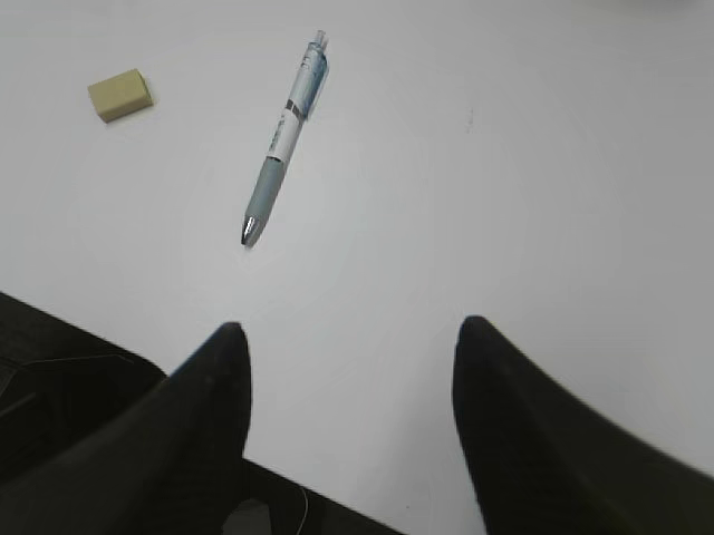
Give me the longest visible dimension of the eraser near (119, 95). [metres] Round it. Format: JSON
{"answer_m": 0.03}

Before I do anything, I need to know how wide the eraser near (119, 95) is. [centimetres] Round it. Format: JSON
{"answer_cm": 2}

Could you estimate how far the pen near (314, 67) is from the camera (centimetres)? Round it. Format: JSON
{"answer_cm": 34}

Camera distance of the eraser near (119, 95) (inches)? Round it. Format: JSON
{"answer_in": 13}

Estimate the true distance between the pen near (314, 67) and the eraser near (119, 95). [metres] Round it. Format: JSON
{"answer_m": 0.12}

